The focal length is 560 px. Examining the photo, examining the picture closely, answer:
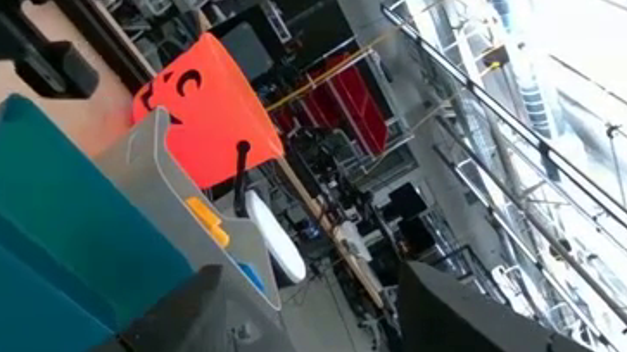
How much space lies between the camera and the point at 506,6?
13.424ft

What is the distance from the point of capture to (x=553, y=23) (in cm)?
418.2

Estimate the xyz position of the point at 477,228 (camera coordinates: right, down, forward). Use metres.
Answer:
(1.243, 0.407, 4.424)

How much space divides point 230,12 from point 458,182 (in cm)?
252.7

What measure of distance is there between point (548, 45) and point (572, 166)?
0.88 m

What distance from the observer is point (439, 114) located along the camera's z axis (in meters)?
4.26

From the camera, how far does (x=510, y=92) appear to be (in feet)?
13.94

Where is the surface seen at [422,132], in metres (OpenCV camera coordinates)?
(0.790, -0.322, 4.243)

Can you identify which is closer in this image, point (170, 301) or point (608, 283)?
point (170, 301)

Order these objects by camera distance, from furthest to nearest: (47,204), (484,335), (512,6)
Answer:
(512,6) → (47,204) → (484,335)

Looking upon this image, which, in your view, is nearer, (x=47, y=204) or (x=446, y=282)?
(x=446, y=282)

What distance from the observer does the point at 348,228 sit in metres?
2.88

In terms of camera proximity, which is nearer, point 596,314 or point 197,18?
point 197,18

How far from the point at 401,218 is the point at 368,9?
1.51 metres

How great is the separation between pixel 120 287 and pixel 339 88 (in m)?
3.37

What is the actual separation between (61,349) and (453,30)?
419.3 cm

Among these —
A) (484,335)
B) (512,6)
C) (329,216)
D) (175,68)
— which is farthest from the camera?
(512,6)

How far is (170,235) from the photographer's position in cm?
38.7

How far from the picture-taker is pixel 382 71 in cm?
414.8

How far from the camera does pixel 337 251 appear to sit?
8.800 feet

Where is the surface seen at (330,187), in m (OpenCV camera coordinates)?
(0.081, 0.059, 2.867)

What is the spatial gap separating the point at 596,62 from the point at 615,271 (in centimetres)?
146.2

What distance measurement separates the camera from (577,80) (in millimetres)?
4133
